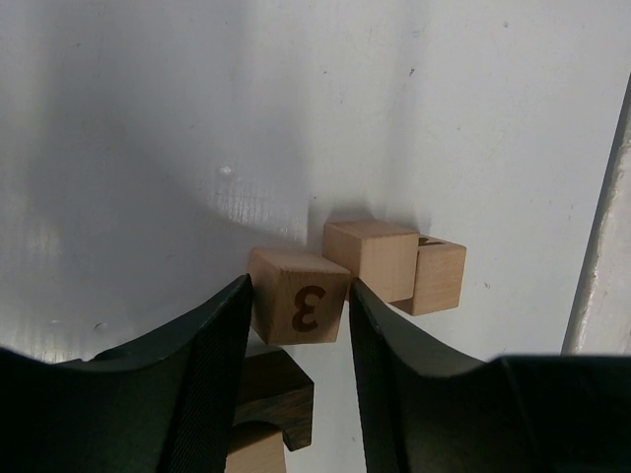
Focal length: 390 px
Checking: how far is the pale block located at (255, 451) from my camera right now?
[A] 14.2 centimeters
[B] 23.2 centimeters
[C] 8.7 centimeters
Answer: A
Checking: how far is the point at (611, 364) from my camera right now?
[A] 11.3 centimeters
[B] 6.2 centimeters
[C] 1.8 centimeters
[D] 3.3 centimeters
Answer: D
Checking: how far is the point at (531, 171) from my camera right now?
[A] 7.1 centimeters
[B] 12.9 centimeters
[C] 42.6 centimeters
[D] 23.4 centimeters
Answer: D
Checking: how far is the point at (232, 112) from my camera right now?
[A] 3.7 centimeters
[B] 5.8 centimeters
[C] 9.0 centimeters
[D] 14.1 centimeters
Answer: D
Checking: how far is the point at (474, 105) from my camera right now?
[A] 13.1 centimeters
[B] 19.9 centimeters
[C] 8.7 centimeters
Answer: B
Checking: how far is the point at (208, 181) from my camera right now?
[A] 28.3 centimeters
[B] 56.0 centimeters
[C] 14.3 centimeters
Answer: C
